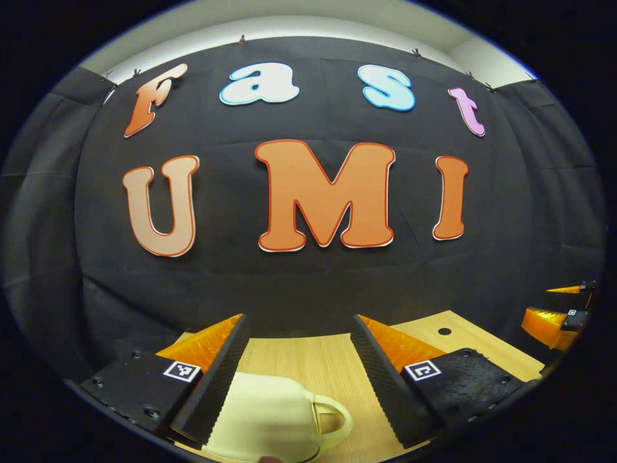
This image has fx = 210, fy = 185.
How far is the wooden table at (306, 359) from me, looking through this camera?
A) 342 mm
B) 483 mm
Answer:
B
Need depth of point (402, 253) from the camera.
A) 450 mm
B) 1809 mm
C) 3625 mm
D) 902 mm
Answer:
A
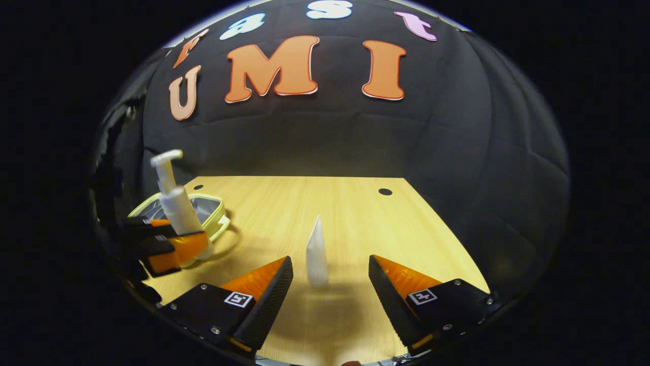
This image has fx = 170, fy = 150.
How far is point (369, 183) from me, looking through this camera?
A) 442 mm
B) 1514 mm
C) 666 mm
D) 1004 mm
Answer:
C
Need depth of the case at (216, 216) from the camera.
A) 345 mm
B) 184 mm
Answer:
A
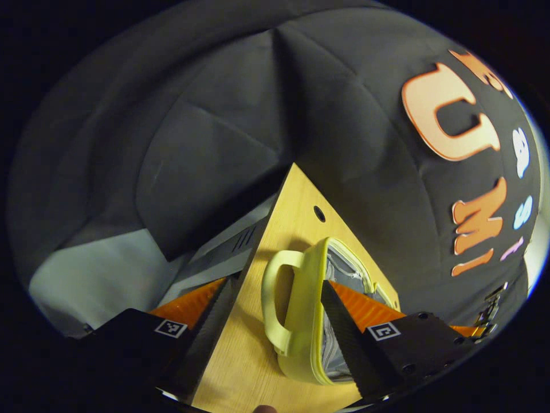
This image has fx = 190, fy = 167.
How far is the suitcase handle at (269, 302) from me, looking through this camera?
A) 54 mm
B) 153 mm
C) 76 mm
D) 108 mm
Answer:
B
Need depth of point (357, 136) from the camera.
A) 703 mm
B) 203 mm
C) 307 mm
D) 464 mm
Answer:
D
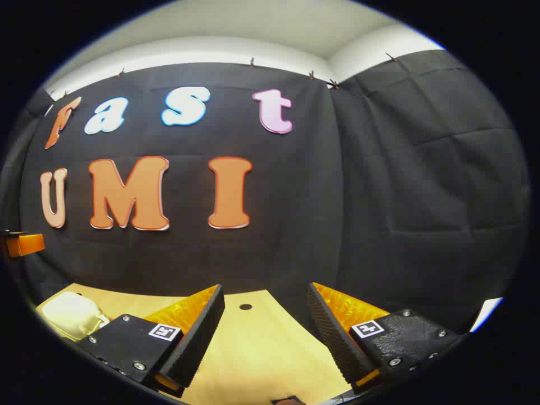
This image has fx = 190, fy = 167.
How far is point (368, 129) from me, looking through this camera?
A) 732 mm
B) 264 mm
C) 440 mm
D) 159 mm
Answer:
A
Need depth of point (265, 148) from the camera.
A) 1243 mm
B) 771 mm
Answer:
B
